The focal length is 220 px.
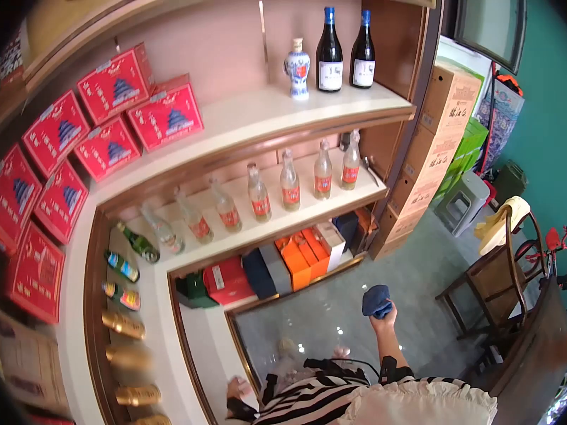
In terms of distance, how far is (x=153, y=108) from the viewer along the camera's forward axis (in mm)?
424

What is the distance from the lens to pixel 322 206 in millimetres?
843

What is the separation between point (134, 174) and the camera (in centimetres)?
44.2

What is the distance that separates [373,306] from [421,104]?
71.5cm

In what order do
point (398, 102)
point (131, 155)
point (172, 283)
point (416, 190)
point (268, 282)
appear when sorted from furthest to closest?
point (268, 282), point (416, 190), point (172, 283), point (398, 102), point (131, 155)

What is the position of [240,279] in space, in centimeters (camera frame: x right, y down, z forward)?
(-21.6, 33.1, 102.5)

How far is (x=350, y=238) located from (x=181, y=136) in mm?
907

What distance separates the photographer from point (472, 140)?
119.4 centimetres

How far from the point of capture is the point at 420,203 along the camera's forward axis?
1.015 m

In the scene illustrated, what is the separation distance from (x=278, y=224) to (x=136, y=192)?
510mm

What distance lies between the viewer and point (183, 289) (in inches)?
40.71

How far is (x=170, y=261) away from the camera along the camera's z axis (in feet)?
2.502

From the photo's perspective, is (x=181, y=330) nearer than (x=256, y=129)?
No

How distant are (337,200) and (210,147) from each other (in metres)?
0.554

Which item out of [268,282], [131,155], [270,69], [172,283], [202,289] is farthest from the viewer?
[268,282]

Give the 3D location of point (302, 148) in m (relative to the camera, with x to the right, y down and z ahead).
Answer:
(0.091, -0.313, 1.030)

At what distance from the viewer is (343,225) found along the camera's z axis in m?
1.019

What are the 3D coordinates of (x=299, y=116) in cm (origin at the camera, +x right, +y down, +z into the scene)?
(4.3, -26.5, 56.1)

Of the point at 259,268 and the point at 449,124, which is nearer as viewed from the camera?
the point at 449,124

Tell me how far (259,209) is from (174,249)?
1.191ft

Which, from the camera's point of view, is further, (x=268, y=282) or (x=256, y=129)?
(x=268, y=282)

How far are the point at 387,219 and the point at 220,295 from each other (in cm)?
100.3

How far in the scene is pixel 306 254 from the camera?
41.35 inches
